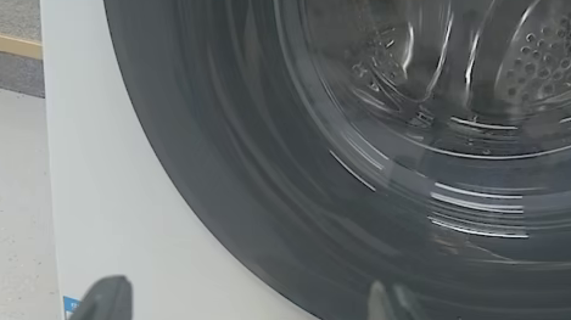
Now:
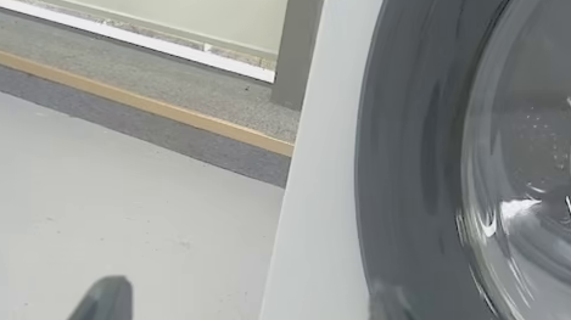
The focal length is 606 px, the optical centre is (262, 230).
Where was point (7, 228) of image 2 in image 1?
out of view
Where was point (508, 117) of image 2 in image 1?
[313, 4]
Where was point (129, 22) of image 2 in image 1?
out of view
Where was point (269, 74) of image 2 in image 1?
out of view
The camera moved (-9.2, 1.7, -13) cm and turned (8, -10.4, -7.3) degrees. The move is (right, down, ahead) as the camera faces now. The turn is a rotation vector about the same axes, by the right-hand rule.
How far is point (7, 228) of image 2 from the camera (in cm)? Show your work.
In image 1: out of view, so can't triangulate
Depth ≈ 105.0 cm
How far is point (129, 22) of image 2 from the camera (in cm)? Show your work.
In image 1: out of view, so can't triangulate
Depth ≈ 163.6 cm
